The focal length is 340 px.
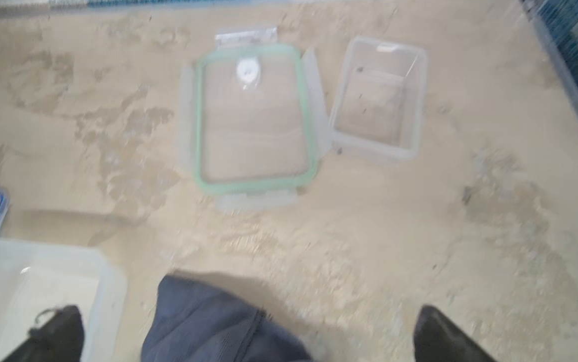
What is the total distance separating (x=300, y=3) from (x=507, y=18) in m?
0.28

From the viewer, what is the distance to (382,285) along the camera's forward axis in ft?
1.14

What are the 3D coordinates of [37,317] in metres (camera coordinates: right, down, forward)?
(-0.258, 0.129, 0.334)

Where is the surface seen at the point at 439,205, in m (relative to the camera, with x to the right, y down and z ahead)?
(0.154, 0.021, 0.379)

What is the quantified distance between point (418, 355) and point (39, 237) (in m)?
0.40

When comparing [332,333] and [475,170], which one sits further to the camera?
[475,170]

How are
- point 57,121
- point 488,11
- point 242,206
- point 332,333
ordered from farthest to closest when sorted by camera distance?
point 488,11
point 57,121
point 242,206
point 332,333

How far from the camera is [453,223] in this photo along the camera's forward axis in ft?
1.22

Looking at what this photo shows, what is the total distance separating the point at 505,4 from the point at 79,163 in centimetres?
60.4

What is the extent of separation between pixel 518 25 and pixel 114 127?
550 millimetres

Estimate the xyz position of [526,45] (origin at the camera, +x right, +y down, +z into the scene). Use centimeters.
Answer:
(30.5, -16.7, 46.2)

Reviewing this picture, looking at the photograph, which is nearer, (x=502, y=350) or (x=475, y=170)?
(x=502, y=350)

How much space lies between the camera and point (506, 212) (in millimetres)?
379

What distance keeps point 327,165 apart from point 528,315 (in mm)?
218

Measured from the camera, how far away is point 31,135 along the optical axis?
400 mm

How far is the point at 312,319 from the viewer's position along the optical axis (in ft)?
1.10

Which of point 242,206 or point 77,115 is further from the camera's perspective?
point 77,115

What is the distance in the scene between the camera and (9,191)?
1.221 feet

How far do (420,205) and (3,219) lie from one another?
464 mm

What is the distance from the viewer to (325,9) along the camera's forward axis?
487 millimetres

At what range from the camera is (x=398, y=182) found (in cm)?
38.7

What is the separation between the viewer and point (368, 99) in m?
0.43

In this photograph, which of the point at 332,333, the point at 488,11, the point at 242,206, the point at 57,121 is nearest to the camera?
the point at 332,333
